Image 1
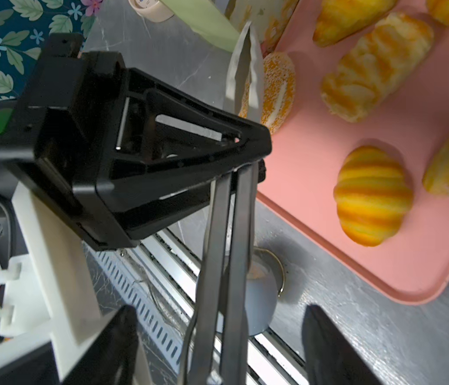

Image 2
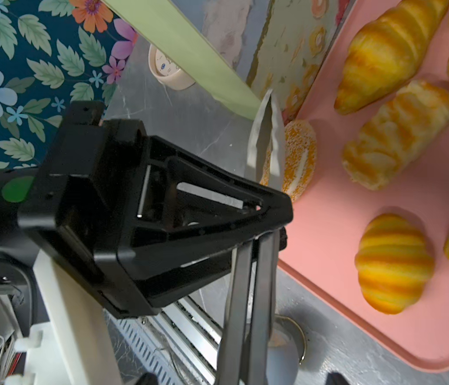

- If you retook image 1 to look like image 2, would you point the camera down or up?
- Up.
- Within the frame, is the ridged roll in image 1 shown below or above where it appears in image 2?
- Above.
